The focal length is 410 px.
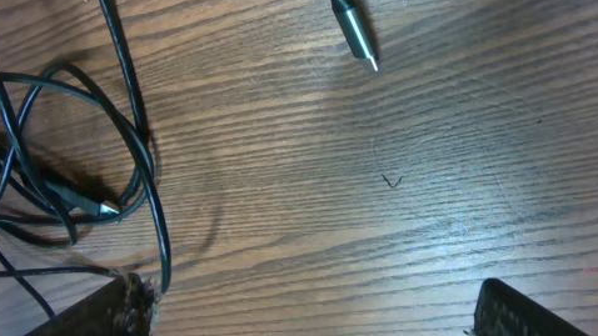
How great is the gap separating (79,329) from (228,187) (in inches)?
6.14

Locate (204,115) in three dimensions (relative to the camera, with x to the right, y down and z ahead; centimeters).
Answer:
(-4.8, -2.7, 20.8)

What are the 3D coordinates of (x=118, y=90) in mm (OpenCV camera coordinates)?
(-97, -42, 220)

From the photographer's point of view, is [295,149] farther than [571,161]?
Yes

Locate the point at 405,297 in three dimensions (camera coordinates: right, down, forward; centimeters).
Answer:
(5.8, 7.0, 21.9)

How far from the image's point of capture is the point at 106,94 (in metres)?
0.224

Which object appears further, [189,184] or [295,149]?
[189,184]

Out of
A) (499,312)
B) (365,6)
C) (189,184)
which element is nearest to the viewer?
(499,312)

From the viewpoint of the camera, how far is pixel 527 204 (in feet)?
0.563

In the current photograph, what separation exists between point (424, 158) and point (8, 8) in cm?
23.0

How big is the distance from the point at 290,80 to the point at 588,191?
0.134m

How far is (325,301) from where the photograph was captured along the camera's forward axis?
241 mm

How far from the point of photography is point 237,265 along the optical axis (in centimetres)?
25.2

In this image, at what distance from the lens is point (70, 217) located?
27.4 centimetres

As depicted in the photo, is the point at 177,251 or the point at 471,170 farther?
the point at 177,251

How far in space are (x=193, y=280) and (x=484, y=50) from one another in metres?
0.221

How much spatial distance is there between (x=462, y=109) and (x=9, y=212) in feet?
1.057

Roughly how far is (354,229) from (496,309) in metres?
0.125

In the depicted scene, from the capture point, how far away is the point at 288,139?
19.8 centimetres

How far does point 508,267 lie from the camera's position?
18.9 cm

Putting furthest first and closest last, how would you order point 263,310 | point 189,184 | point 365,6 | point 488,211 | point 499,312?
point 263,310, point 189,184, point 488,211, point 365,6, point 499,312

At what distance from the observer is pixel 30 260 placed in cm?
33.0

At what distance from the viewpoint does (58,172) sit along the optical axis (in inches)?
10.61
